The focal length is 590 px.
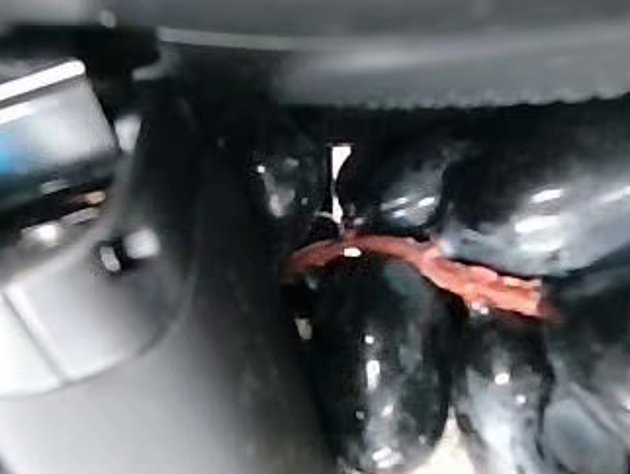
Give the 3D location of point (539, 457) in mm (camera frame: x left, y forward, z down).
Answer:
(-28, 70, 27)

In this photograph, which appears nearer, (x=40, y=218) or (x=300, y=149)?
(x=40, y=218)

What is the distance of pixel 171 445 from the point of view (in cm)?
6.0

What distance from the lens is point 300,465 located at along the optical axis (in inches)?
2.81

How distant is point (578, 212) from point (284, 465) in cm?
4.5

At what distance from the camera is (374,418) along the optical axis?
7.3 cm

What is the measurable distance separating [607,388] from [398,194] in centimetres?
3.4

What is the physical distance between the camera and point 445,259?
7.4 cm

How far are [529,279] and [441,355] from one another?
0.55 inches

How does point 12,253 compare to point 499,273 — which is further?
point 499,273

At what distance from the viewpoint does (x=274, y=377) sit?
0.07 metres

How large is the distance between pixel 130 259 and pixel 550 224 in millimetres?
46

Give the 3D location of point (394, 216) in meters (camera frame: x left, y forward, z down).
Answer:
(-0.010, 0.078, -0.002)

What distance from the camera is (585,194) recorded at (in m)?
0.07

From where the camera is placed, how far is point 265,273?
7.0cm

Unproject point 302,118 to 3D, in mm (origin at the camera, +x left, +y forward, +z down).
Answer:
(2, 79, -15)

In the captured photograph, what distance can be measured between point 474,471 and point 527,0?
0.06 m

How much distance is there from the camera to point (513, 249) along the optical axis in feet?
0.23

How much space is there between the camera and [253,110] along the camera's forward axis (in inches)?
2.94

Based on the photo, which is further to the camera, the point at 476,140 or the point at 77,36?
the point at 476,140
